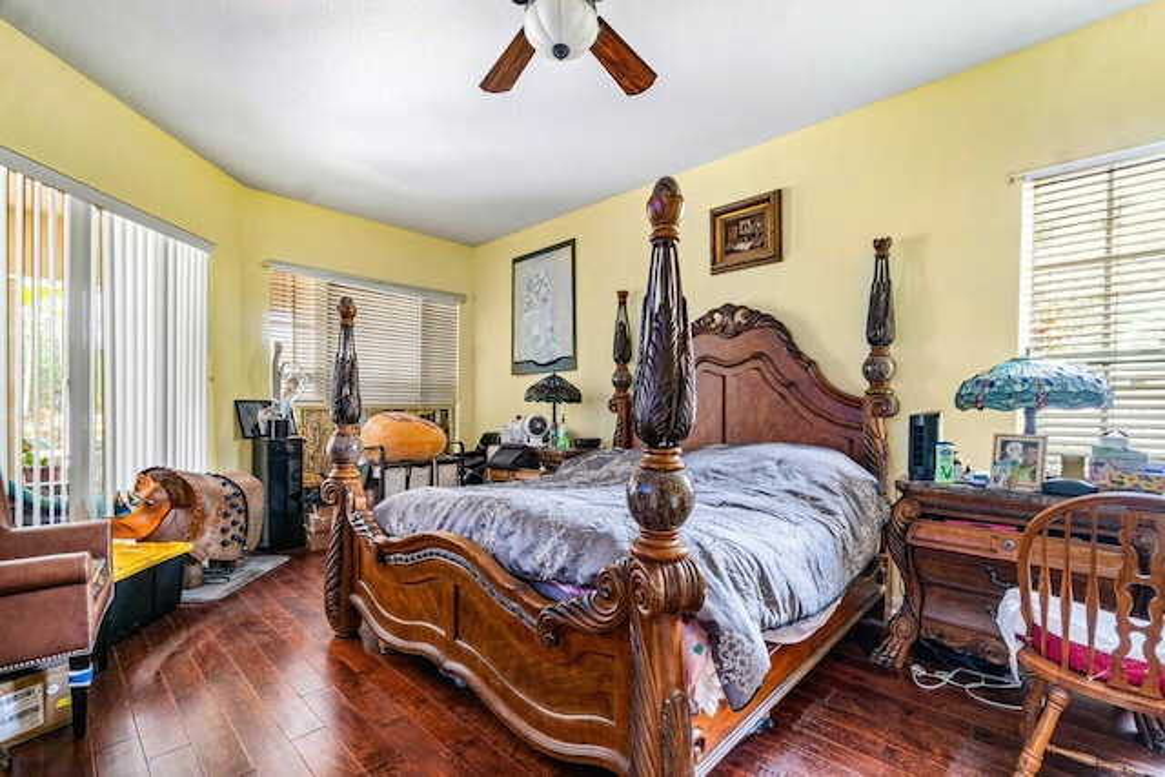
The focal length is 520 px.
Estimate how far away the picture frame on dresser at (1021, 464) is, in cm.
211.9
